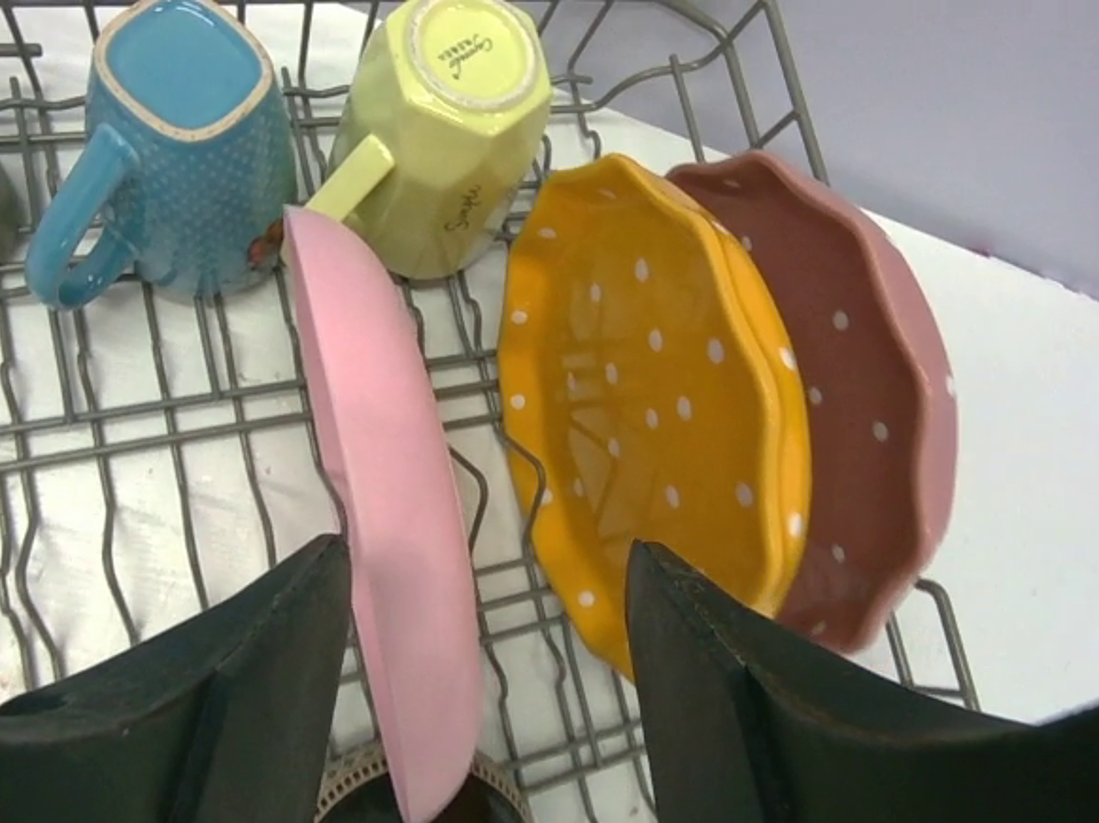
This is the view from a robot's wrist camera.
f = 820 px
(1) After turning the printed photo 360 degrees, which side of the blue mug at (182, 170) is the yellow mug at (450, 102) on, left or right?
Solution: right
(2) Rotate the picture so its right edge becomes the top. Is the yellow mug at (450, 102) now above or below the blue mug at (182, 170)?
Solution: above
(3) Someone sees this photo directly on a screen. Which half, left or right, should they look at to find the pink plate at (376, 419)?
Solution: left
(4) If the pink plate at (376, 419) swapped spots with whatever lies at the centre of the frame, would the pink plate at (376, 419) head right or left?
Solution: right
